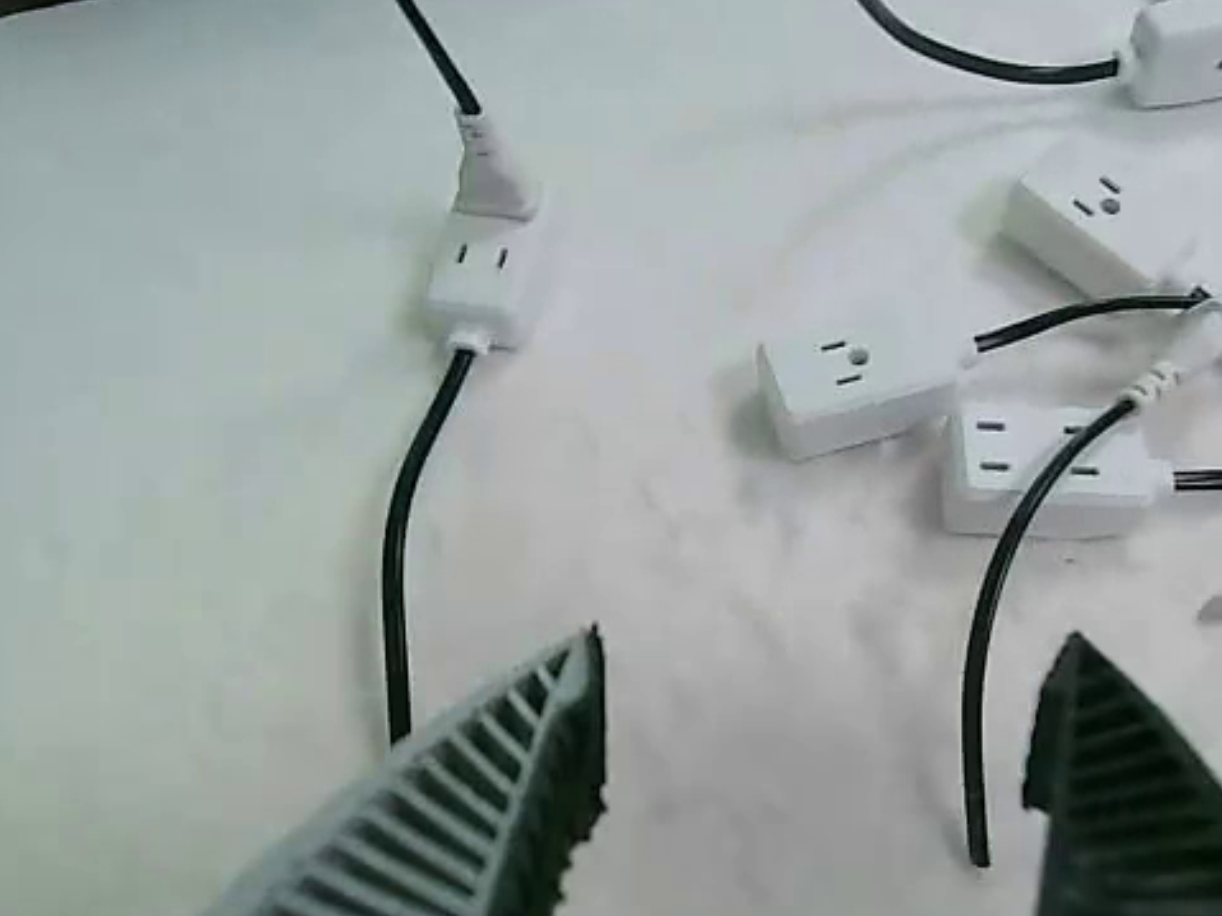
Input: So how long's the plug seen at (850, 381)? No need to be exact. Don't use digits.
Output: Six centimetres
Input: Planning a pinch grasp on the plug seen at (850, 381): how wide is it? No need to be exact. Don't use digits.
Output: Three centimetres
